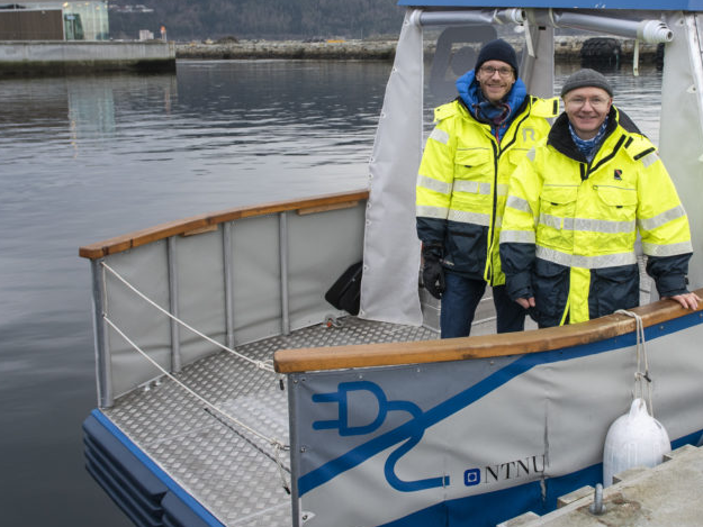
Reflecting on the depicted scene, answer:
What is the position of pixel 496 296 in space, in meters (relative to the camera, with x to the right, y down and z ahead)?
(0.72, 0.16, 4.32)

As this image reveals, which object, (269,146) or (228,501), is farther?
(269,146)

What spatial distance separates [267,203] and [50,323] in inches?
152

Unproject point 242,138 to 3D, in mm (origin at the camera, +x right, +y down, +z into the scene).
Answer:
(-2788, -3230, 23045)

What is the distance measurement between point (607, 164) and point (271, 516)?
2013 mm

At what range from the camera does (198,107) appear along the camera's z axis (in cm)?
3306

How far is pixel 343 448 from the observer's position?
308 cm

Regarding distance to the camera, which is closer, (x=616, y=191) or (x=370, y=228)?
(x=616, y=191)

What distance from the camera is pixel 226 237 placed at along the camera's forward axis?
5.24 m

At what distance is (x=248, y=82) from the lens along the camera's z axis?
4923cm

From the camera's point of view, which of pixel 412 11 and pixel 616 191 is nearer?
pixel 616 191

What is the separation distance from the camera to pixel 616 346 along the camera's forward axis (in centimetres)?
354

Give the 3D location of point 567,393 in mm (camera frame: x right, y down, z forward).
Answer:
(864, 523, 3482)

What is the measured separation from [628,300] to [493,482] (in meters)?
1.00

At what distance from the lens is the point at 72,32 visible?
56523mm

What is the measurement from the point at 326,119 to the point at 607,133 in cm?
2437

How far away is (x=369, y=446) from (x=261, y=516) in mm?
854

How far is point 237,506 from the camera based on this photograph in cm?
383

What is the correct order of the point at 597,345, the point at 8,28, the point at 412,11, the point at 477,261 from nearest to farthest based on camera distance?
1. the point at 597,345
2. the point at 477,261
3. the point at 412,11
4. the point at 8,28

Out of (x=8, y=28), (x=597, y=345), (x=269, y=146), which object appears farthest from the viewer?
(x=8, y=28)

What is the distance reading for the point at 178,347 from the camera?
202 inches

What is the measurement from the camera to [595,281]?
3.68 m

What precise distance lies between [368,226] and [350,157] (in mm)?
13620
